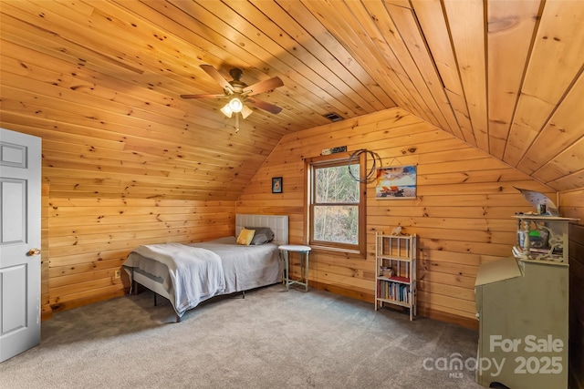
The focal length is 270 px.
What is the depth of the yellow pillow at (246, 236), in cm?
462.7
